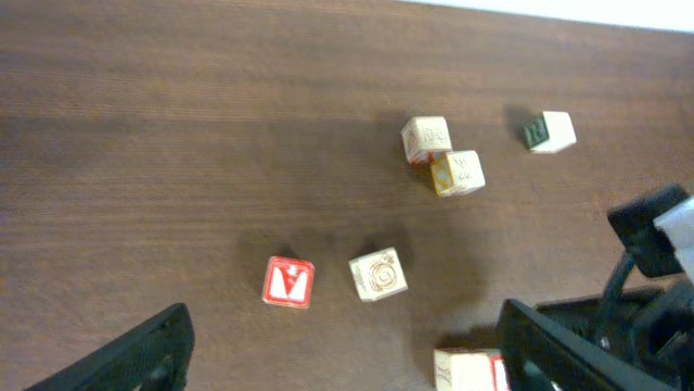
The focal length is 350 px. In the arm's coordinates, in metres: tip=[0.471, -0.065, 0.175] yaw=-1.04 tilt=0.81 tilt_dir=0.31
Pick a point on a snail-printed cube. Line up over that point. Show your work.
Snail-printed cube: pixel (376, 270)
Spot straight below the gripper: (290, 316)
Error right in the image ~ 0.059 m
Error up in the image ~ 0.033 m
Image right, in the arm's axes = (cos(yaw), sin(yaw)) = (cos(-1.04), sin(-1.04)) = (0.506, -0.862)
Image up, in the arm's axes = (-sin(yaw), cos(yaw)) = (0.862, 0.506)
Move = error right * image right + error up * image up = 0.059 * (0.506, -0.862) + 0.033 * (0.862, 0.506) = (0.058, -0.034) m
Target = tip + move = (0.471, -0.065) + (0.058, -0.034) = (0.529, -0.099) m
Length of the move = sqrt(0.058**2 + (-0.034)**2) = 0.067 m
Lined up to begin with (within 0.02 m)? 0.067 >= 0.02, so no
